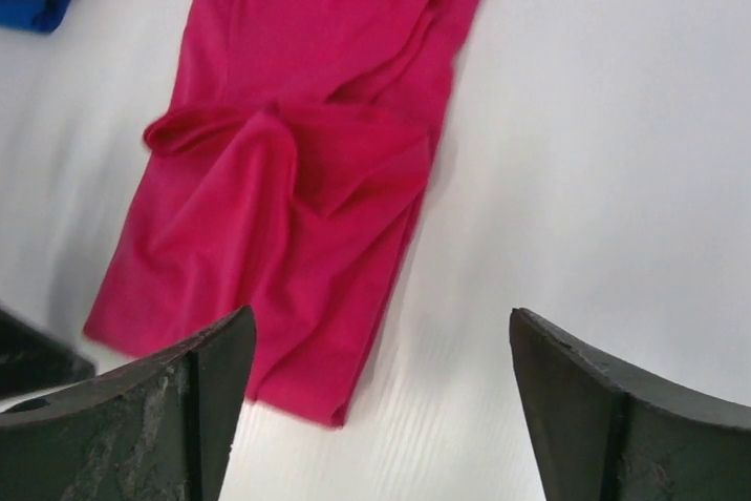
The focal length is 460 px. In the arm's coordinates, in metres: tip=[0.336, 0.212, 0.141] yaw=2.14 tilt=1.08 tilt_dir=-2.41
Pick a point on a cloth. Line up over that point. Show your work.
Cloth: at (293, 141)
Where the gripper would land: (447, 327)
Offset right in the picture ≈ -0.084 m
Offset up in the picture ≈ 0.110 m
Picture right, in the arm's axes = (cos(yaw), sin(yaw)) = (cos(2.14), sin(2.14)) = (-0.539, 0.842)
Picture up, in the arm's axes = (-sin(yaw), cos(yaw)) = (-0.842, -0.539)
Move = offset right × picture right + offset up × picture up = -0.084 × (-0.539, 0.842) + 0.110 × (-0.842, -0.539) = (-0.047, -0.130) m
Target = tip + move = (0.336, 0.212) + (-0.047, -0.130) = (0.289, 0.082) m
Length of the move = √((-0.047)² + (-0.130)²) = 0.138 m
Lined up already (within 0.02 m)? 0.138 ≥ 0.02, so no
